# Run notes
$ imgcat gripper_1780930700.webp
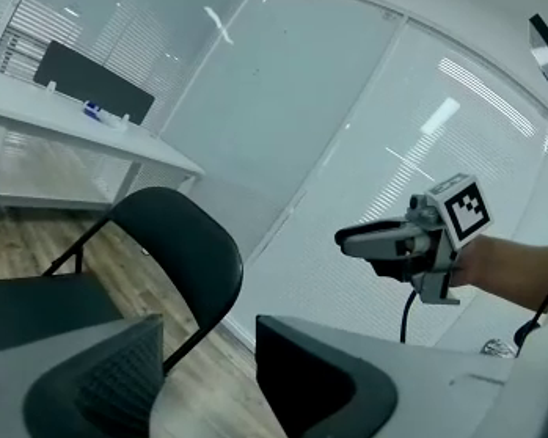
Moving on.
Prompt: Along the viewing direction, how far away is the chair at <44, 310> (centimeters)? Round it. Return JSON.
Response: {"answer_cm": 38}

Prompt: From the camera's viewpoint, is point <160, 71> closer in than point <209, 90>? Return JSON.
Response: {"answer": true}

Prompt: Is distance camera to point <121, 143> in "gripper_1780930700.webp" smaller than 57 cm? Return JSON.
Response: {"answer": false}

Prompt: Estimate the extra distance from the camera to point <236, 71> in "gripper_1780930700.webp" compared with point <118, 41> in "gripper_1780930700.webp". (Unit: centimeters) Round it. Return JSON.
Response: {"answer_cm": 57}

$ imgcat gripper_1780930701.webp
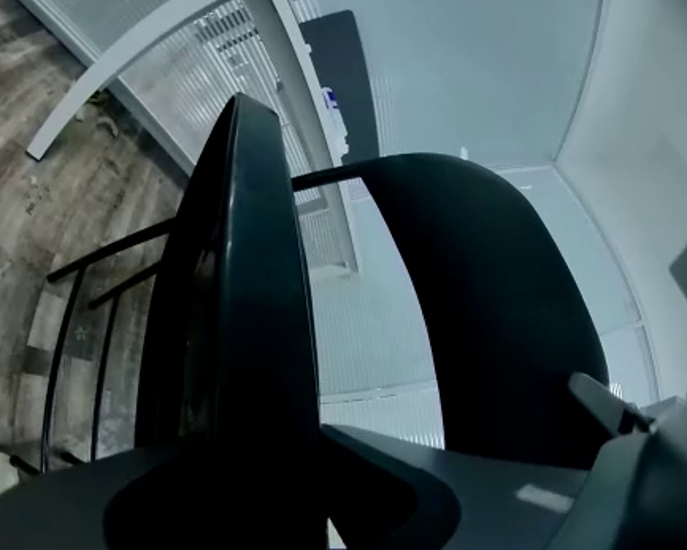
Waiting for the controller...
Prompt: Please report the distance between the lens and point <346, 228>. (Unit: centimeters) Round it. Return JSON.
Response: {"answer_cm": 91}

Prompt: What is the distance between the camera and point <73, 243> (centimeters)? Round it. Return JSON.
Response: {"answer_cm": 41}

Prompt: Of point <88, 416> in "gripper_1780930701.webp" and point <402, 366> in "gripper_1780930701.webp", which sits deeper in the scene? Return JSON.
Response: {"answer": "point <402, 366> in \"gripper_1780930701.webp\""}

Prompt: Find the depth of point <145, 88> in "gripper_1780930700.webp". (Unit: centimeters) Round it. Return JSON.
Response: {"answer_cm": 127}

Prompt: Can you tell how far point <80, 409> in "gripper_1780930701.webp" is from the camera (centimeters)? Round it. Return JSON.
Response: {"answer_cm": 30}

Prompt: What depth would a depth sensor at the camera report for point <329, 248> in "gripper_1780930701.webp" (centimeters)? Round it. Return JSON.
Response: {"answer_cm": 128}

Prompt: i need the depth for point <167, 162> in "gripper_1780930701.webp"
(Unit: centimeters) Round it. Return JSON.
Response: {"answer_cm": 94}

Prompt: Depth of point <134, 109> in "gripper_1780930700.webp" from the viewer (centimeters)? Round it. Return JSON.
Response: {"answer_cm": 126}

